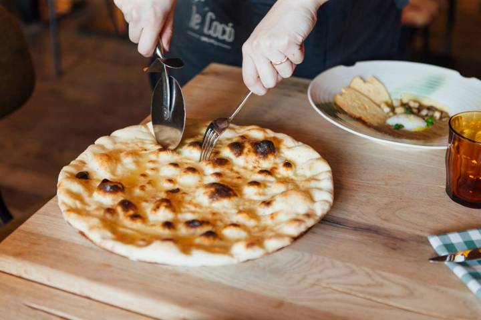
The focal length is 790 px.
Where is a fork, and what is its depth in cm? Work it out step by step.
Pixel: (218, 131)
Edges: (199, 160), (249, 91)
Apparent span = √((249 − 199)² + (160 − 91)²) = 85 px
Actual span ≈ 10.3 cm
Distance = focal length × actual span / apparent span = 790 × 10.3 / 85 = 95.7 cm
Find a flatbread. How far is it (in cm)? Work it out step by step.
Pixel: (196, 195)
Edges: (59, 197), (332, 191)
Apparent span = √((332 − 59)² + (197 − 191)²) = 273 px
Actual span ≈ 29.9 cm
Distance = focal length × actual span / apparent span = 790 × 29.9 / 273 = 86.5 cm
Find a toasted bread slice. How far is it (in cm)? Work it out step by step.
Pixel: (360, 107)
Edges: (337, 94), (385, 121)
Apparent span = √((385 − 337)² + (121 − 94)²) = 55 px
Actual span ≈ 7.6 cm
Distance = focal length × actual span / apparent span = 790 × 7.6 / 55 = 109.2 cm
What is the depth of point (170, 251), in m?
0.784
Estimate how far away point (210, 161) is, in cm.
92.7
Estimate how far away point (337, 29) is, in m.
1.252
